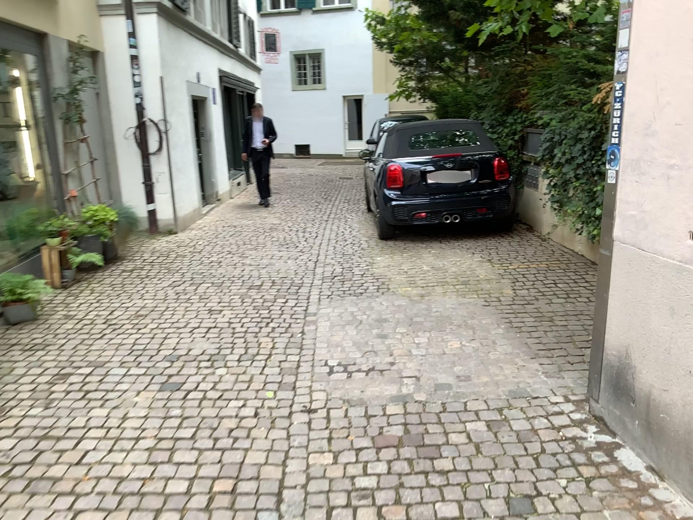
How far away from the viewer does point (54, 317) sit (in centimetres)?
445

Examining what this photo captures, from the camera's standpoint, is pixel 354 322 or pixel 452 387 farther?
pixel 354 322

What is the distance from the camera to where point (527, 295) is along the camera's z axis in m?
4.65

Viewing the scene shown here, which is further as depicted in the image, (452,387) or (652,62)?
(452,387)

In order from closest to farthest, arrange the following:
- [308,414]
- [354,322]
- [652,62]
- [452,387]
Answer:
1. [652,62]
2. [308,414]
3. [452,387]
4. [354,322]

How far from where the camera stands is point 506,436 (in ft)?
8.70

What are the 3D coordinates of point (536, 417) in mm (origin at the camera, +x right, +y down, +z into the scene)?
(948, 760, 2789)

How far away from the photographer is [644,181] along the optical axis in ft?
7.56

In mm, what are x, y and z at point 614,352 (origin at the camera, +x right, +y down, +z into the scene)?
(1231, 412, 2584)

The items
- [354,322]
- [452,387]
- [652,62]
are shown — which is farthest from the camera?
[354,322]

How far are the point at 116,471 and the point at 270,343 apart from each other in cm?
153

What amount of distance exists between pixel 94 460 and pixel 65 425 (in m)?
0.41

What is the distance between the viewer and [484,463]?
2.46 meters

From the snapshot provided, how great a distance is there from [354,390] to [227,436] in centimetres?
76

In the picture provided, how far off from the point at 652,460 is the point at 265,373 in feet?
6.71

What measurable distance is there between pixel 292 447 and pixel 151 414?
0.82m

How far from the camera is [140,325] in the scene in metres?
4.27

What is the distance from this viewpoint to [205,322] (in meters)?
4.32

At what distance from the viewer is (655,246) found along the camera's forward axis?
224cm

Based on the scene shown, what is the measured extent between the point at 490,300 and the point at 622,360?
2051mm

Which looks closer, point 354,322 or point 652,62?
point 652,62

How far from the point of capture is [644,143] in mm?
2293

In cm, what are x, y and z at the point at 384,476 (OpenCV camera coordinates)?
(18, 91, 241)
